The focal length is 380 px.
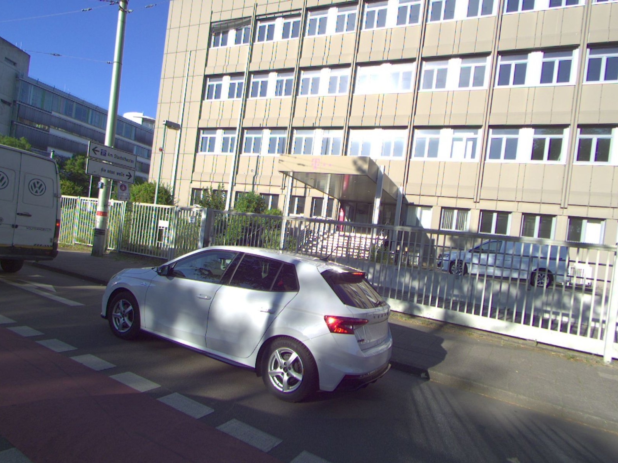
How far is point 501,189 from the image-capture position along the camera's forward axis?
80.7 ft

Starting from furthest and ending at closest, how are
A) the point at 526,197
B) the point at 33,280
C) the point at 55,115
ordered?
the point at 55,115 → the point at 526,197 → the point at 33,280

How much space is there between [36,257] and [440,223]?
23465mm

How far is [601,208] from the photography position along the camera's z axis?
22.6 meters

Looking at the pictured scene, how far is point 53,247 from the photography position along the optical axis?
26.5 feet

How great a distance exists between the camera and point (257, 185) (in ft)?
103

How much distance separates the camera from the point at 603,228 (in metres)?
22.7

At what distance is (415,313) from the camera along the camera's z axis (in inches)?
337

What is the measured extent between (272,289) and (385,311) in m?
1.25

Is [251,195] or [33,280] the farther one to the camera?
[251,195]

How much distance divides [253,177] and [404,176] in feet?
40.0

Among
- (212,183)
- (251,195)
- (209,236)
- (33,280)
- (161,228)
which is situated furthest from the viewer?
(212,183)

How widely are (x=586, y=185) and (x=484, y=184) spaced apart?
5.29 meters

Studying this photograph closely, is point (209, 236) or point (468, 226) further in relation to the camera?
point (468, 226)

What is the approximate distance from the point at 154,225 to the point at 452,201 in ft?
63.4

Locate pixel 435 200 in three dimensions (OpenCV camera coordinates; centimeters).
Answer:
(848, -197, 2604)

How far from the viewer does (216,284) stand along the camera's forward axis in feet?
14.4

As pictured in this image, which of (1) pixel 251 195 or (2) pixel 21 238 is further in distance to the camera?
(1) pixel 251 195

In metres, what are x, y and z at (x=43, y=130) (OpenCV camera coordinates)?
(-45.19, -16.47, 63.44)

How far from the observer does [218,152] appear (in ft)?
110

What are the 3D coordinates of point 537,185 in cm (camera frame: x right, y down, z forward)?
(1391, -271, 2395)

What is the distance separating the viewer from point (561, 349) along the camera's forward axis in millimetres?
7183

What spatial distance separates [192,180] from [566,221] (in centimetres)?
2812
